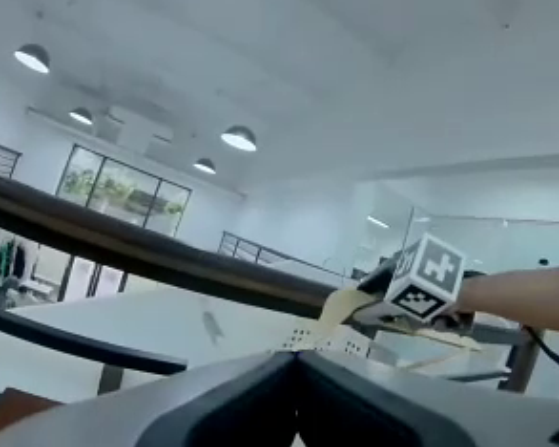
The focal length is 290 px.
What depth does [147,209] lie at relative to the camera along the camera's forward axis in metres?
6.015

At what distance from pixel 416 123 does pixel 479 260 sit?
2.196m

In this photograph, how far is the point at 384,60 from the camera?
10.455 feet

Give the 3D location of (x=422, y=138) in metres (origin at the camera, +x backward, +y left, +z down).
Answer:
(-2.515, -1.369, -0.811)

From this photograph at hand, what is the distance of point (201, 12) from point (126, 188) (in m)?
4.059

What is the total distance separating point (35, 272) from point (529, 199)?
395.50 inches

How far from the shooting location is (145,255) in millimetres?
461

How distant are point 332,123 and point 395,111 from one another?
4.302 feet

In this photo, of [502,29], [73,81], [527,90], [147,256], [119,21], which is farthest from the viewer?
[73,81]

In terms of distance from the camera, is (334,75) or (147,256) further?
(334,75)

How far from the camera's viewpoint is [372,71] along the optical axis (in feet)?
11.324

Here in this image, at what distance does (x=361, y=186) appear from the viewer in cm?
371.0

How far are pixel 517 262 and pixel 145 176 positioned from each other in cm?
681.2

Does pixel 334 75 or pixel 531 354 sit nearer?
pixel 531 354

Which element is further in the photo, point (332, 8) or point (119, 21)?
point (119, 21)

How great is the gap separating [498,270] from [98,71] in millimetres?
7780

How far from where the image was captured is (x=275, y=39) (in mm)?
3406

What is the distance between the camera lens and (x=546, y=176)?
2.755 meters

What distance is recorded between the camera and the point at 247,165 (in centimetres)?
648.3

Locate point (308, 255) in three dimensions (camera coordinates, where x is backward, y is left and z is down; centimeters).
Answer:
(-421.5, -41.9, 46.6)

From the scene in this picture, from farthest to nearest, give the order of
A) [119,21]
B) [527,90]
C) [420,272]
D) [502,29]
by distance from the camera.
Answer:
[119,21] > [502,29] > [527,90] > [420,272]

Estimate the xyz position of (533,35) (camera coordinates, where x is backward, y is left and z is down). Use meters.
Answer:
(-1.606, -2.071, -1.532)

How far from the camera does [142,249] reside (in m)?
0.459
